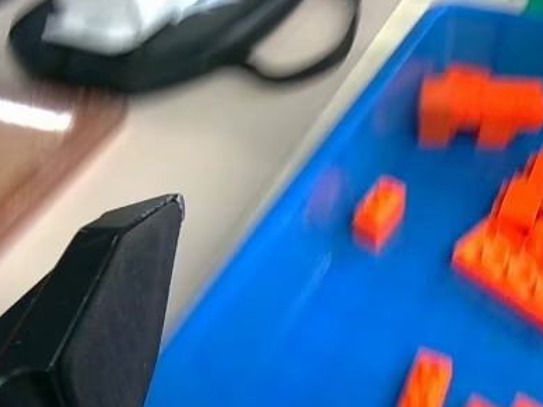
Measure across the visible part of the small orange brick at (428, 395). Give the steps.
Physical span ~ 1.6 cm
Endpoints: (403, 387), (443, 401)
Apparent span = sqrt((443 - 403)**2 + (401 - 387)**2) = 42 px
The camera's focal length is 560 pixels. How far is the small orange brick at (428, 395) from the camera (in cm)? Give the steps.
Depth = focal length * physical span / apparent span = 560 * 1.6 / 42 = 21.3 cm
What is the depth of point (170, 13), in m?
0.407
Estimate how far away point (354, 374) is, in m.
0.228
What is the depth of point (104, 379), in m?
0.067
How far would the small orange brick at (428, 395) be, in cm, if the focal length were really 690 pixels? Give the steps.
Depth = focal length * physical span / apparent span = 690 * 1.6 / 42 = 26.3 cm
